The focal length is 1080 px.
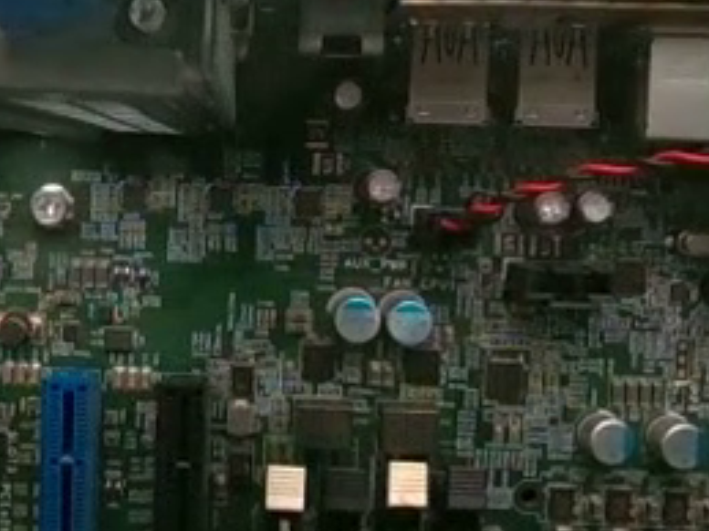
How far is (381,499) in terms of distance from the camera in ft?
0.653

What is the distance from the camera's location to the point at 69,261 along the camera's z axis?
19.4 cm

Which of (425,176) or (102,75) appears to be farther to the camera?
(425,176)

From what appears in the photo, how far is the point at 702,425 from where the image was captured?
0.676 feet

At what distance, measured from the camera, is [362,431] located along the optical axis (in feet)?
0.656

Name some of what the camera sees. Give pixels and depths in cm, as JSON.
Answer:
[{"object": "green motherboard", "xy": [162, 283], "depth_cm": 19.6}]

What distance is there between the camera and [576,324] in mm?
203

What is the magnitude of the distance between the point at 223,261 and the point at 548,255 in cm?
5.9

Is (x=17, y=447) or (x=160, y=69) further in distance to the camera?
(x=17, y=447)

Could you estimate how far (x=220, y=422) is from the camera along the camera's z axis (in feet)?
0.651

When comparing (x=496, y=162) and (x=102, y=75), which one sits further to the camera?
(x=496, y=162)

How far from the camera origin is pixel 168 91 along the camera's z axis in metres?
0.088

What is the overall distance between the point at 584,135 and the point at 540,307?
0.105ft

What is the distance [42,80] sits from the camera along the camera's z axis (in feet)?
0.283

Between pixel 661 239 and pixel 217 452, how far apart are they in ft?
0.293

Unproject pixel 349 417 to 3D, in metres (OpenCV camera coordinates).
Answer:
(-0.001, 0.027, 0.197)

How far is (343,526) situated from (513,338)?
46 mm

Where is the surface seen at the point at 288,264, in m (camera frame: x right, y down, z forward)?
(-0.012, 0.000, 0.198)
